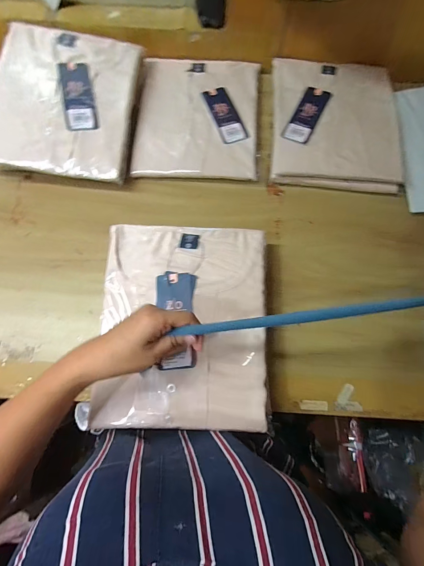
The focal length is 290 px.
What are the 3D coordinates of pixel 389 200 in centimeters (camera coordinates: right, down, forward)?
(28.7, -13.4, 47.0)

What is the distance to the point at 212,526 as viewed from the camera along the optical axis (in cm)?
19.2

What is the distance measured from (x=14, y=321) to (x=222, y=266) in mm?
312

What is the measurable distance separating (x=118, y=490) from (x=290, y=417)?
110.8cm

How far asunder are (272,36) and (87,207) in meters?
0.449

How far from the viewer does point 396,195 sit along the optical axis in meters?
0.473

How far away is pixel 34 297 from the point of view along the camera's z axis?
0.432 meters

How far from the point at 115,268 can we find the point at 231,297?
16.0 centimetres

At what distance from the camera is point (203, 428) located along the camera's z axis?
0.327 meters

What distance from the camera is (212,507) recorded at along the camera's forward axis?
0.667 ft

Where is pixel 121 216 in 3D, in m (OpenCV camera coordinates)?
(-0.147, -0.108, 0.474)

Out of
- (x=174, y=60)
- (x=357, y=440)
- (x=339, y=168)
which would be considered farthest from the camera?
(x=357, y=440)

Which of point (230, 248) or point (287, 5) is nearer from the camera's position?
point (230, 248)

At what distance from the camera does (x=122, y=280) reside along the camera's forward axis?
0.383 m

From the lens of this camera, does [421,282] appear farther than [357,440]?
No

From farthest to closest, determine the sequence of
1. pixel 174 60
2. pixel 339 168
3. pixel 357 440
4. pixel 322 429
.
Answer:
1. pixel 322 429
2. pixel 357 440
3. pixel 174 60
4. pixel 339 168

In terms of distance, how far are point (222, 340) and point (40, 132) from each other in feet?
1.362

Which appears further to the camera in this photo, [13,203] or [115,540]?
[13,203]

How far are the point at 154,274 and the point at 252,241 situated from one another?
141 mm

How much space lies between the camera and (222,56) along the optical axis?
21.69 inches

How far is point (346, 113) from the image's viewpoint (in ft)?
1.595

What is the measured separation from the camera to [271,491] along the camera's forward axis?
220 millimetres

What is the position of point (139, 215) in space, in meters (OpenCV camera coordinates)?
(-0.120, -0.112, 0.480)
